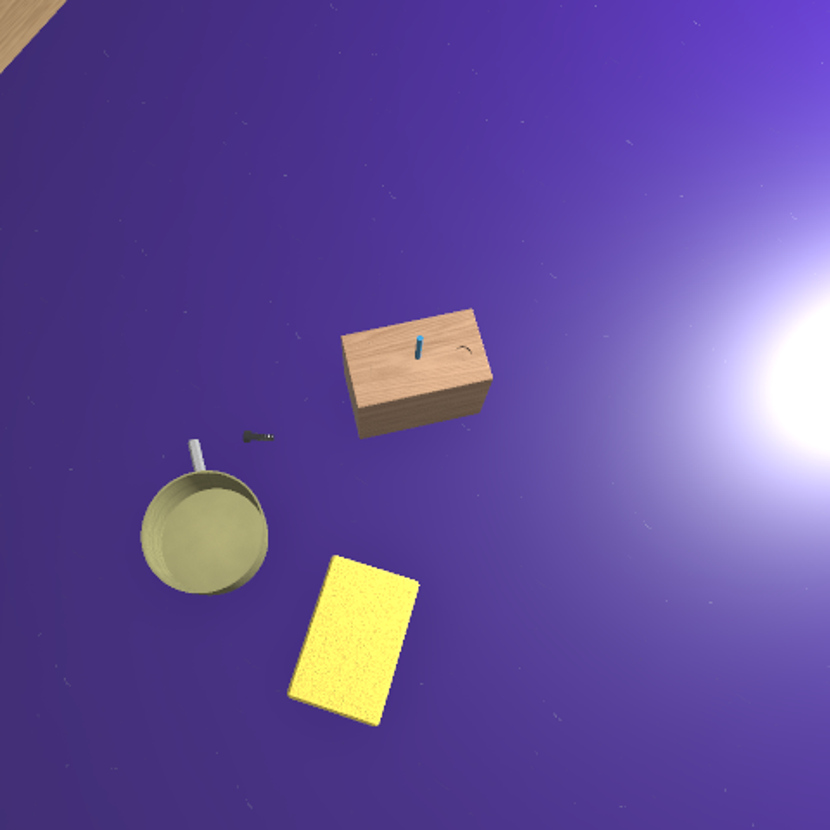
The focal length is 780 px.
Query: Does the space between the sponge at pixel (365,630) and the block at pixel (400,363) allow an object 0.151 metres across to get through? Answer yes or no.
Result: no
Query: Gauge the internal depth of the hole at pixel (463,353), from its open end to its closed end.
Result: 0.003 metres
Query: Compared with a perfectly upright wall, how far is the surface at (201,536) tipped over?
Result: 90°
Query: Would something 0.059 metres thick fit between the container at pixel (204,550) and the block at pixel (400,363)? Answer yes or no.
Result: yes
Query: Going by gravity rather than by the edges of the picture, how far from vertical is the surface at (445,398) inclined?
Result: 0°
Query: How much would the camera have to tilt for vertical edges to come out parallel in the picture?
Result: 71°
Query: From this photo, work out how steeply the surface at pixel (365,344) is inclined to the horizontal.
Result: 0°
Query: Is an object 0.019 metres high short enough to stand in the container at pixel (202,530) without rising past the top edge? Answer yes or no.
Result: yes
